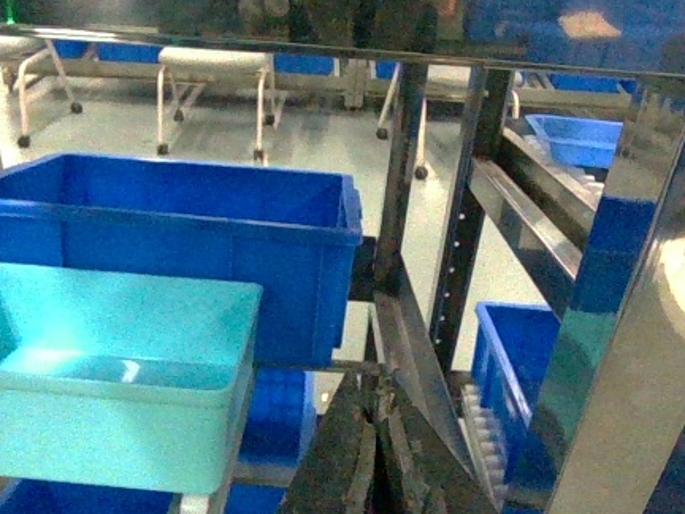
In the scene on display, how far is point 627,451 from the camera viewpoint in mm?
232

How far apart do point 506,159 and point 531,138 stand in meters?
0.081

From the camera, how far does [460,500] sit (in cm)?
7.4

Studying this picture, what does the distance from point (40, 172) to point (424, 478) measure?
963mm

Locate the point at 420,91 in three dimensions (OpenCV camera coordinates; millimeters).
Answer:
(108, -232, 895)

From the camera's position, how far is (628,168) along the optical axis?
0.669 ft

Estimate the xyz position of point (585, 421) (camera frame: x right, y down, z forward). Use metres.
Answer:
(0.084, 0.057, 0.228)

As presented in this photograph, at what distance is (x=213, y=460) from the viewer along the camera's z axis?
0.500 meters

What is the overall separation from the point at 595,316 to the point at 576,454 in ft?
0.173

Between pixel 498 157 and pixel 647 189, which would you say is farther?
pixel 498 157

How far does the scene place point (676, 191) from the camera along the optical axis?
0.604 ft

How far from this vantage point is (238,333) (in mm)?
701

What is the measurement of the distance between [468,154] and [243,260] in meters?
0.388

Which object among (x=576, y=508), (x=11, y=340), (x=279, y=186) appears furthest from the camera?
(x=279, y=186)

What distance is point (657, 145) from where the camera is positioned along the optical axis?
189 mm

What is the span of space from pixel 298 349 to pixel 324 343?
31mm

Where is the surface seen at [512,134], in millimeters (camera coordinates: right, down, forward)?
(240, -174, 914)

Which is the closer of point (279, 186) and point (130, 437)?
point (130, 437)

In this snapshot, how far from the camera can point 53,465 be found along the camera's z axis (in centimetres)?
49.9

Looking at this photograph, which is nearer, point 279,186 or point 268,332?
point 268,332

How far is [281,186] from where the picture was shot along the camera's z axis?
40.24 inches

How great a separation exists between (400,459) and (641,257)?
144 mm

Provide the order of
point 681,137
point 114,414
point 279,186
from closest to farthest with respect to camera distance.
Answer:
point 681,137
point 114,414
point 279,186
